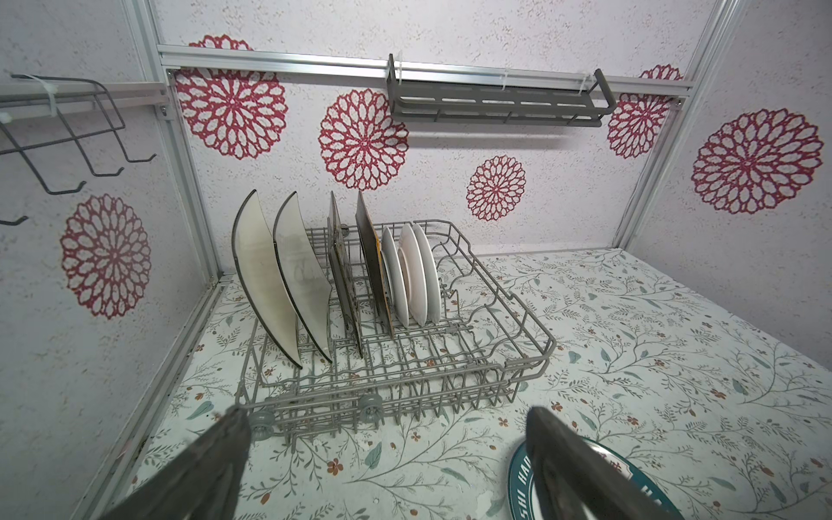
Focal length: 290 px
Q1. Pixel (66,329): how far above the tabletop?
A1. Relative to the tabletop, the height of pixel (66,329) is 13.0 centimeters.

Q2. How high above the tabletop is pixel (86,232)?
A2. Relative to the tabletop, the height of pixel (86,232) is 21.4 centimeters.

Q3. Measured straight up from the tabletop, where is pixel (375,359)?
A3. Pixel (375,359) is 0.0 centimeters above the tabletop.

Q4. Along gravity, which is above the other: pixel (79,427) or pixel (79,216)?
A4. Of pixel (79,427) and pixel (79,216), pixel (79,216) is higher.

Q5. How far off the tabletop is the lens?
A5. The lens's height over the tabletop is 38.9 centimeters.

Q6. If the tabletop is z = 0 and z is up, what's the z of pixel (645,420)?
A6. Pixel (645,420) is 0.0 centimeters above the tabletop.

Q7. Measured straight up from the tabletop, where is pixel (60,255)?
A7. Pixel (60,255) is 20.7 centimeters above the tabletop.

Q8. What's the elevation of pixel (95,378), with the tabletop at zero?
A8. Relative to the tabletop, the height of pixel (95,378) is 4.9 centimeters.

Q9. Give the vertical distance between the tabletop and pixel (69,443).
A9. Relative to the tabletop, the height of pixel (69,443) is 1.9 centimeters.

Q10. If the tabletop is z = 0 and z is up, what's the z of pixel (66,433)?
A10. Relative to the tabletop, the height of pixel (66,433) is 3.1 centimeters.

